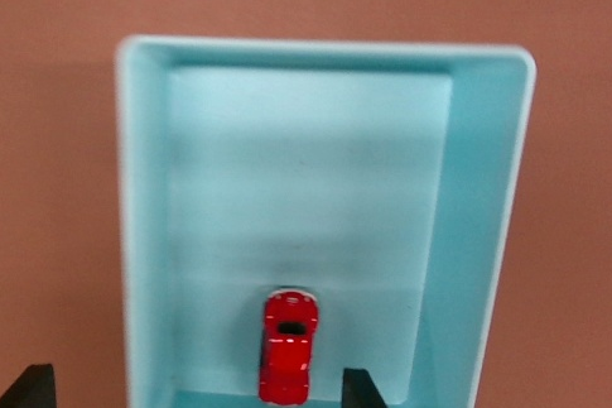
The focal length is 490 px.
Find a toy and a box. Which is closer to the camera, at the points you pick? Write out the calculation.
Toy: at (288, 346), depth ~ 40.4 cm
Box: at (129, 214), depth ~ 32.1 cm
Depths: 32.1 < 40.4
Answer: box
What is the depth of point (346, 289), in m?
0.431
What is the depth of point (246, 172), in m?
0.410
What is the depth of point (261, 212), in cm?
41.8
